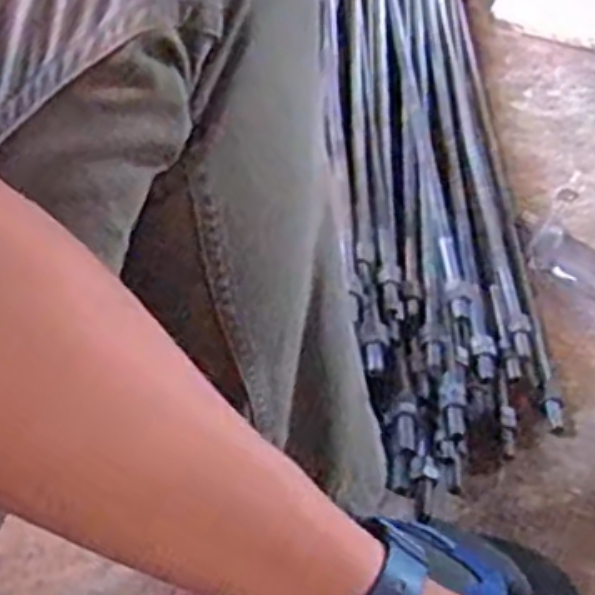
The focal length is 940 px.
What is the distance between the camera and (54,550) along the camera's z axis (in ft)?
2.19

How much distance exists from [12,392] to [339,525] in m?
0.13

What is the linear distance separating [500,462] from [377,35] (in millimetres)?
578

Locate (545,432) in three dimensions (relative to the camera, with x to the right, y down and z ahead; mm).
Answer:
(195, 106, 730)

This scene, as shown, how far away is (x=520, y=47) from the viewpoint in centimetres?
121.2

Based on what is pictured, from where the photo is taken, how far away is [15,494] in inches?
12.28

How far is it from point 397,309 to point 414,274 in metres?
0.06

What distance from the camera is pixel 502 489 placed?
0.70 meters

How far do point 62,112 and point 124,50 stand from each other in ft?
0.10

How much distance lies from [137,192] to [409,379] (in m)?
0.37

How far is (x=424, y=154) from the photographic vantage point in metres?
0.94

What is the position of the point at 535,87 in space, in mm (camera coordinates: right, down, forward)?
(290, -254, 1147)

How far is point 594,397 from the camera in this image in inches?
29.93

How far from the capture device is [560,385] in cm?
76.2

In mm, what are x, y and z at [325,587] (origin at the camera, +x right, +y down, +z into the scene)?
(10, 105, 336)

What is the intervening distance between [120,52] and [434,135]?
65.3cm

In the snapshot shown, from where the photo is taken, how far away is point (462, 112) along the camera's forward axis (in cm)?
101.5

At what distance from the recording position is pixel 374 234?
784 mm
